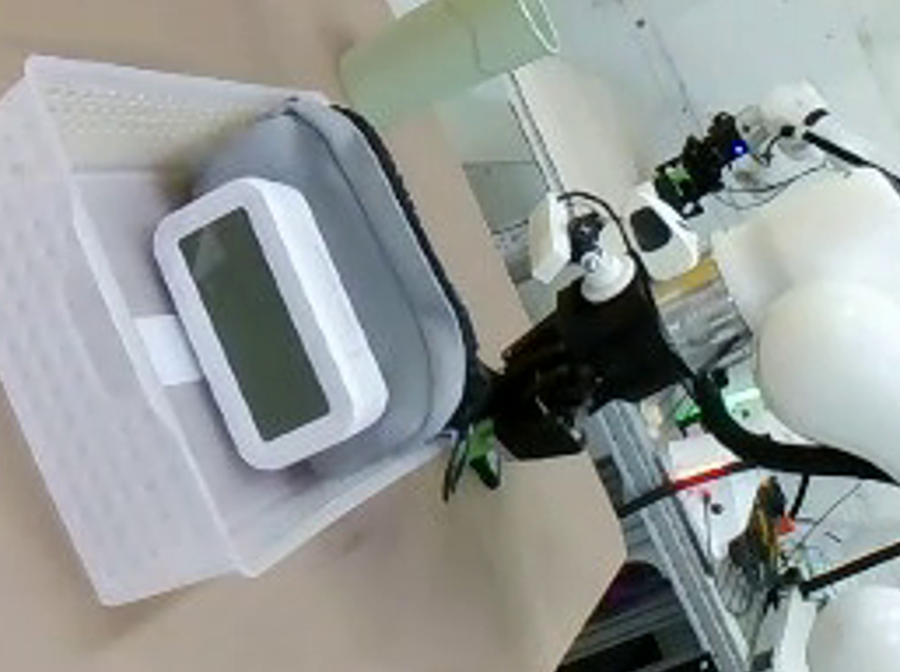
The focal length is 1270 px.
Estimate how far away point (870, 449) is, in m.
0.730
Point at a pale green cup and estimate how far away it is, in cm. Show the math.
Position in the image: (488, 26)
Endpoints: (421, 4), (465, 92)
Apparent size = √((465 − 421)² + (92 − 4)²) = 98 px
True size ≈ 7.7 cm
Depth = focal length × true size / apparent size = 1270 × 7.7 / 98 = 99.8 cm
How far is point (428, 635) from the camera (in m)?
0.734
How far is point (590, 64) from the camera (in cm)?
354.6
